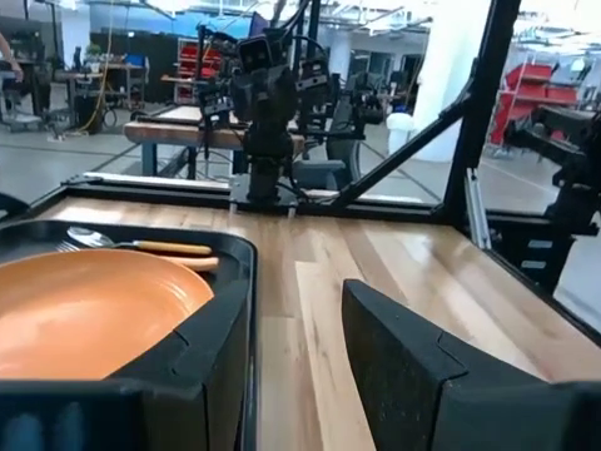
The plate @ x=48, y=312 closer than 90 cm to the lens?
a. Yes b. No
a
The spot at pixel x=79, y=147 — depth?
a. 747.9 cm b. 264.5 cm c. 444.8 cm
c
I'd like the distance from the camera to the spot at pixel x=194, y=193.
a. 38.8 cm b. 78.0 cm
b
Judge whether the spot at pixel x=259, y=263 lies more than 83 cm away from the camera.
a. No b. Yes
a
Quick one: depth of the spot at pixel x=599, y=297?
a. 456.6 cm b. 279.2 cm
b
